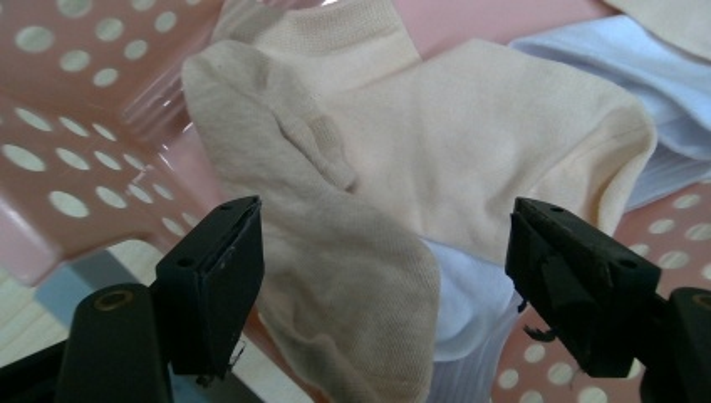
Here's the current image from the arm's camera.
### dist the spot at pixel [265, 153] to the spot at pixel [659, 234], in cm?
16.2

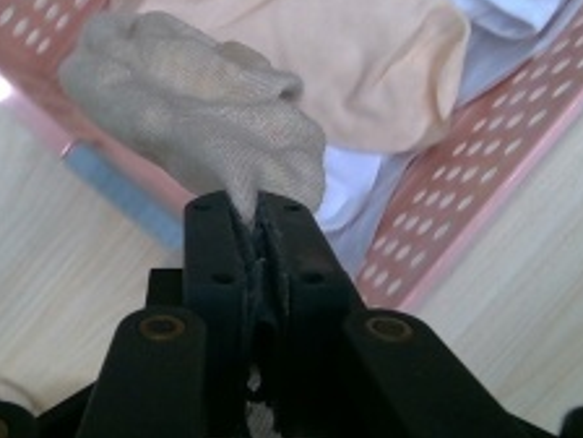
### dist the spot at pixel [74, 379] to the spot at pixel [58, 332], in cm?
2.8

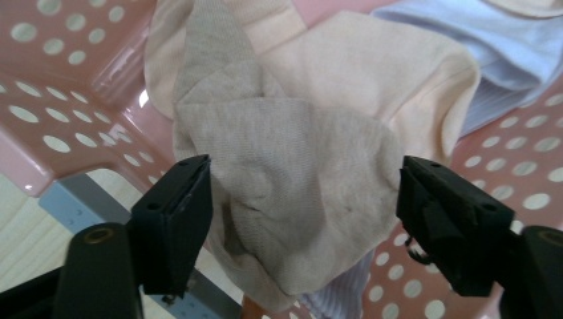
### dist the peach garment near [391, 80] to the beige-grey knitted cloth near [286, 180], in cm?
8.9

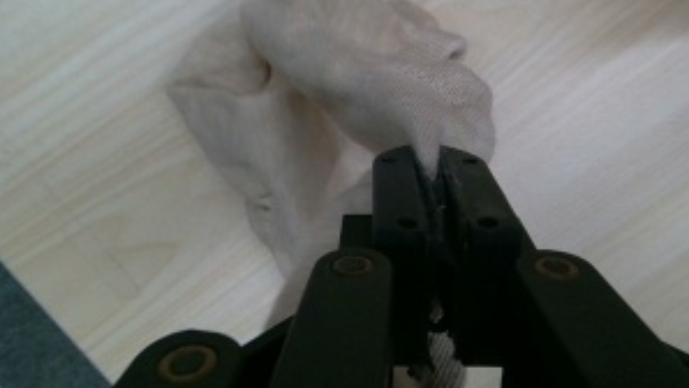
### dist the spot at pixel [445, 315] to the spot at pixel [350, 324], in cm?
3.0

